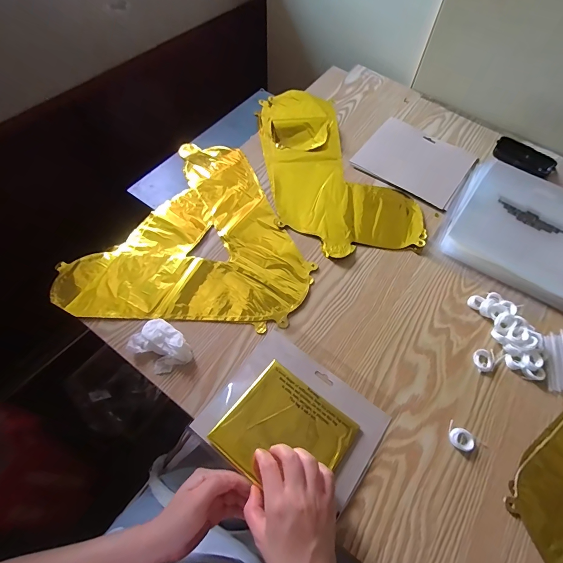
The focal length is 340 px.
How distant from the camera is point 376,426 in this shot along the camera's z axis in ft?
1.421

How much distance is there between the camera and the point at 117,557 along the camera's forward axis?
0.334 meters

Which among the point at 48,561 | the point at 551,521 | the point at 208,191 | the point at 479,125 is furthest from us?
the point at 479,125

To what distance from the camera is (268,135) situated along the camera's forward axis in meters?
0.692

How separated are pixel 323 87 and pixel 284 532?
0.831m

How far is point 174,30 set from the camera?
101.5 centimetres

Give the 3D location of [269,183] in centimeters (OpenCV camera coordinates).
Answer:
(-2.2, -18.2, 63.1)

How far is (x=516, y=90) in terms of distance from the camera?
678mm

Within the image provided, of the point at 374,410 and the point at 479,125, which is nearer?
the point at 374,410

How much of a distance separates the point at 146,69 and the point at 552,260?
1.103 metres

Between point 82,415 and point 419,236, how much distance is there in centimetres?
83.8

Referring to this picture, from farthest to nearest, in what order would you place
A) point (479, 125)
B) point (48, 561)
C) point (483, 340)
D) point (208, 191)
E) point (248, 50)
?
point (248, 50) → point (479, 125) → point (208, 191) → point (483, 340) → point (48, 561)

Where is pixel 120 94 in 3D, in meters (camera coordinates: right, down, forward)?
(-0.457, -0.531, 0.967)

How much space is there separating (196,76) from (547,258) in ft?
3.644

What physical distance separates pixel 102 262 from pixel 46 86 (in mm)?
579

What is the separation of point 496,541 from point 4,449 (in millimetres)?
947

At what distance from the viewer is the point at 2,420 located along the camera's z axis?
79.6 cm

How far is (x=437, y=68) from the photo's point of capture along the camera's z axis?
72.8 centimetres

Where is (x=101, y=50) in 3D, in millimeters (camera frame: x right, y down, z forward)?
(-465, -599, 883)

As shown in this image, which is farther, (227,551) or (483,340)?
(483,340)

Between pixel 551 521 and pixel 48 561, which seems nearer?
pixel 48 561

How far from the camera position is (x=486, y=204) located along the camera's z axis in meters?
0.590

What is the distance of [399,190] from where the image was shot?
0.642 m
